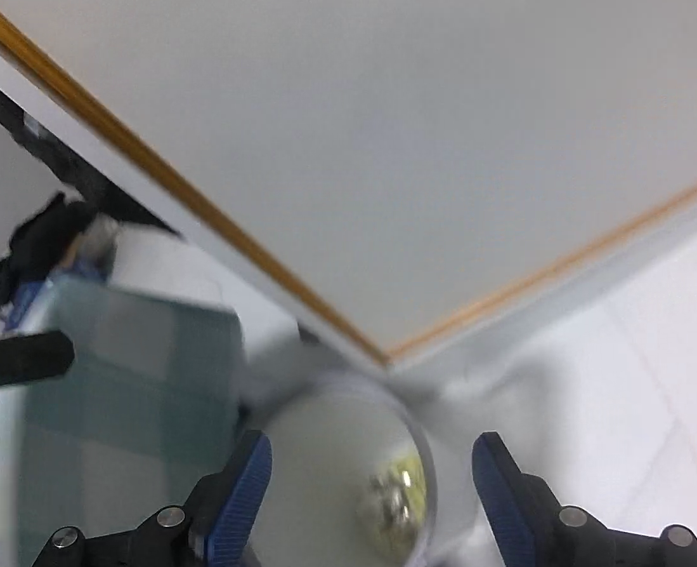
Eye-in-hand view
Distance of the spot at pixel <486, 277> from camera < 150 millimetres? Yes or no?
Answer:
no
Can you see whether the spot at pixel <196, 70> or the spot at pixel <472, 80> is farther from the camera?
Answer:
the spot at pixel <472, 80>
Ranking the spot at pixel <132, 433> and the spot at pixel <286, 119> by distance from the camera, which comes out farther?
Answer:
the spot at pixel <132, 433>
